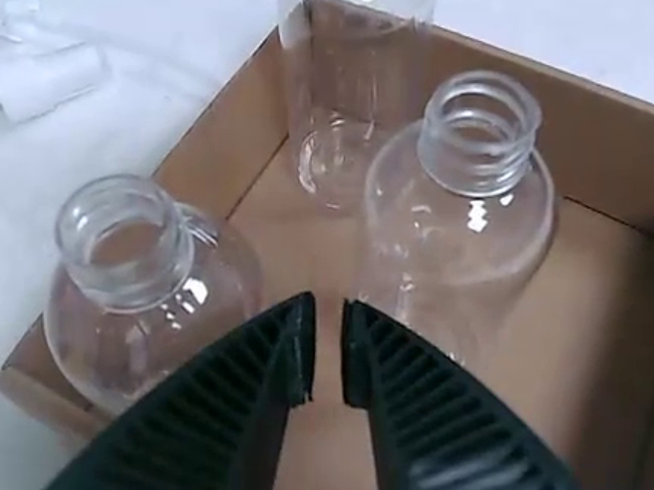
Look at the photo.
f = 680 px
Which is at a greater distance from the camera, the spot at (489, 487) or the spot at (573, 14)? Return JSON.
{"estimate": "spot at (573, 14)"}
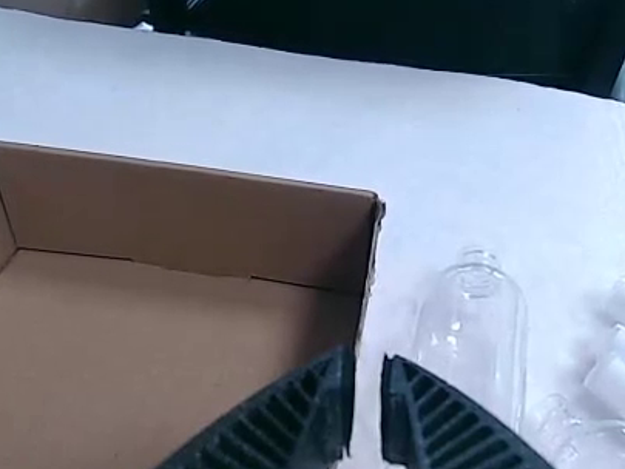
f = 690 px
Which is at a greater distance from the camera, the spot at (99, 286) or the spot at (527, 460)? Return JSON.
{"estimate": "spot at (99, 286)"}
